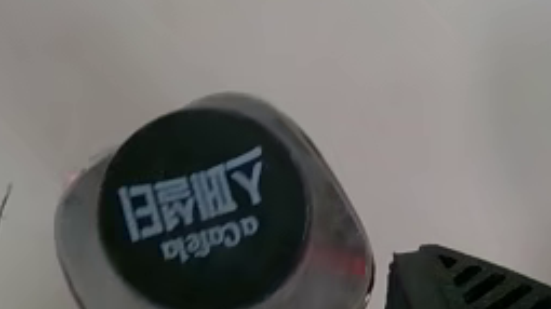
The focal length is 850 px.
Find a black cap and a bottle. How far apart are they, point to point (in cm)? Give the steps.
Black cap: pixel (204, 195), depth ~ 14.7 cm
Bottle: pixel (214, 249), depth ~ 14.5 cm
Gap in the image plane ~ 0.9 cm
Depth gap = 14.7 - 14.5 = 0.2 cm
Total distance = sqrt(gap in the image plane**2 + depth gap**2) = sqrt(0.9**2 + 0.2**2) = 0.9 cm
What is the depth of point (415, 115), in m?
0.319
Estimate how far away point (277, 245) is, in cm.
14.5
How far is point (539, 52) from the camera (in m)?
0.321
